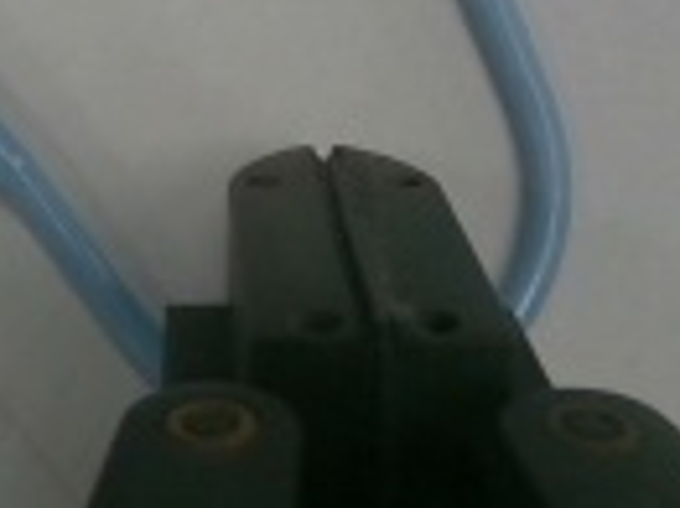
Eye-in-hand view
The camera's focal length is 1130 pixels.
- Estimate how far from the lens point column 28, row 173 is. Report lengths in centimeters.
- 11.0 centimeters
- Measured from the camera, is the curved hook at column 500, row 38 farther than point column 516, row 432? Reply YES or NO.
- YES
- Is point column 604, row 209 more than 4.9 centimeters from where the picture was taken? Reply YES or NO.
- YES
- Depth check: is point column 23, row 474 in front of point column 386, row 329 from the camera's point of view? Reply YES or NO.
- NO
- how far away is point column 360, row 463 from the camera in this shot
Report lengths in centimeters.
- 7.4 centimeters
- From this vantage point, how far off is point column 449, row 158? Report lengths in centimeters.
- 11.4 centimeters
